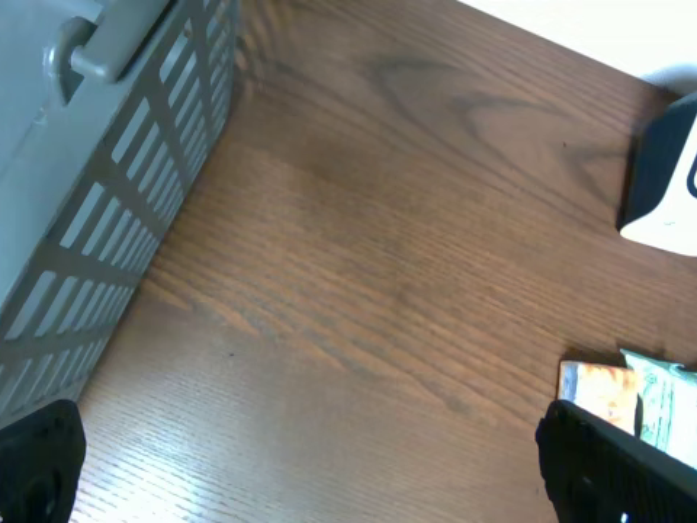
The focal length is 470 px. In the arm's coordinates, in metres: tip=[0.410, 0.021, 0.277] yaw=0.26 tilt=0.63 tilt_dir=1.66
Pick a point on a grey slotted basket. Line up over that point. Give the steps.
Grey slotted basket: at (23, 340)
Spot straight below the gripper: (262, 363)
Gap right in the picture ≈ -0.094 m
Gap up in the picture ≈ 0.017 m
Picture right, in the arm's axes = (cos(yaw), sin(yaw)) = (cos(0.26), sin(0.26)) = (0.966, 0.257)
Picture up, in the arm's axes = (-sin(yaw), cos(yaw)) = (-0.257, 0.966)
Move = gap right · picture right + gap up · picture up = -0.094 · (0.966, 0.257) + 0.017 · (-0.257, 0.966) = (-0.095, -0.008) m
Target = tip + move = (0.410, 0.021) + (-0.095, -0.008) = (0.315, 0.013) m
Length of the move = √((-0.095)² + (-0.008)²) = 0.095 m
Lined up to begin with (within 0.02 m)? 0.095 ≥ 0.02, so no
